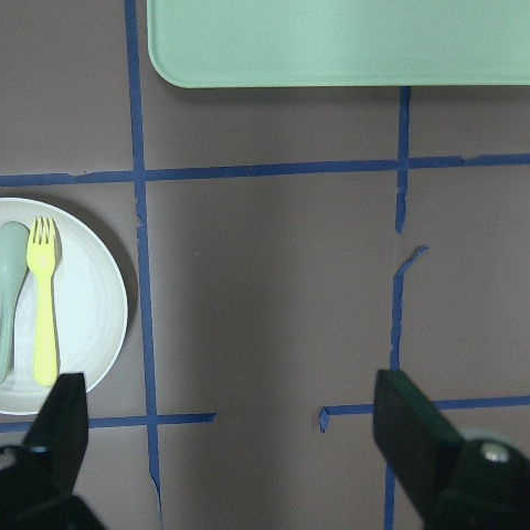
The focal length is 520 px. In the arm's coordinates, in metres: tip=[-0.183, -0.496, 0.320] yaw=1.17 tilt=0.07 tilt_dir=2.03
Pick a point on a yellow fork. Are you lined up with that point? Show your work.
Yellow fork: pixel (45, 320)
Where the gripper would land: (197, 250)
Offset right in the picture ≈ -0.142 m
Offset up in the picture ≈ -0.064 m
Picture right, in the arm's axes = (cos(yaw), sin(yaw)) = (cos(1.17), sin(1.17)) = (0.390, 0.921)
Picture up, in the arm's axes = (-sin(yaw), cos(yaw)) = (-0.921, 0.390)
Move = offset right × picture right + offset up × picture up = -0.142 × (0.390, 0.921) + (-0.064) × (-0.921, 0.390) = (0.004, -0.156) m
New position = tip + move = (-0.183, -0.496) + (0.004, -0.156) = (-0.179, -0.652) m
Length of the move = √(0.004² + (-0.156)²) = 0.156 m
Lined up (within 0.02 m)? 0.156 ≥ 0.02, so no
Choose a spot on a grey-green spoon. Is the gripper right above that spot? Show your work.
Grey-green spoon: pixel (4, 299)
Where the gripper would land: (197, 250)
Offset right in the picture ≈ -0.179 m
Offset up in the picture ≈ -0.042 m
Picture right, in the arm's axes = (cos(yaw), sin(yaw)) = (cos(1.17), sin(1.17)) = (0.390, 0.921)
Picture up, in the arm's axes = (-sin(yaw), cos(yaw)) = (-0.921, 0.390)
Move = offset right × picture right + offset up × picture up = -0.179 × (0.390, 0.921) + (-0.042) × (-0.921, 0.390) = (-0.031, -0.181) m
New position = tip + move = (-0.183, -0.496) + (-0.031, -0.181) = (-0.214, -0.677) m
Length of the move = √((-0.031)² + (-0.181)²) = 0.184 m
Lined up (within 0.02 m)? 0.184 ≥ 0.02, so no
